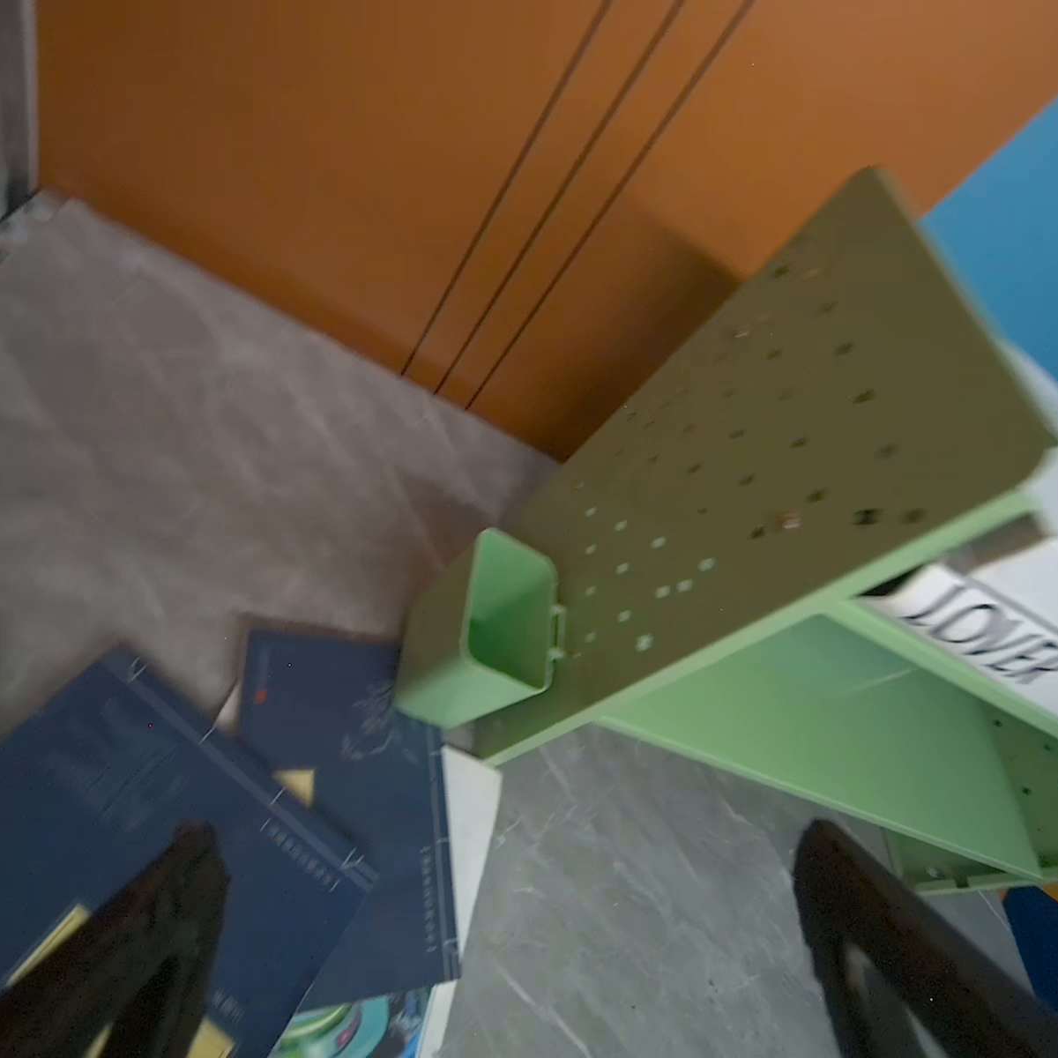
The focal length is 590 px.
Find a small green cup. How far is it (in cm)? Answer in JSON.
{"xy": [509, 585], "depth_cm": 41.6}
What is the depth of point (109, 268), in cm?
45.8
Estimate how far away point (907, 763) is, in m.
0.481
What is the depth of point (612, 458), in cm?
40.8
